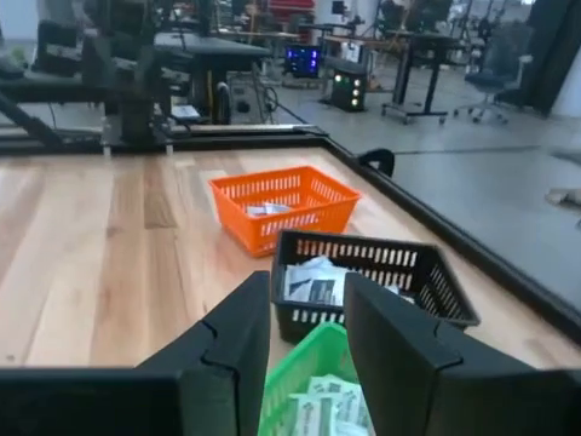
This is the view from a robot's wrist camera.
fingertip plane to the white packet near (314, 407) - 83 mm
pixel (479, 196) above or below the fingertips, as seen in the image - above
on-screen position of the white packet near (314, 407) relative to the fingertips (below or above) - below
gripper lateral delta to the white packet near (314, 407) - 14 mm to the right
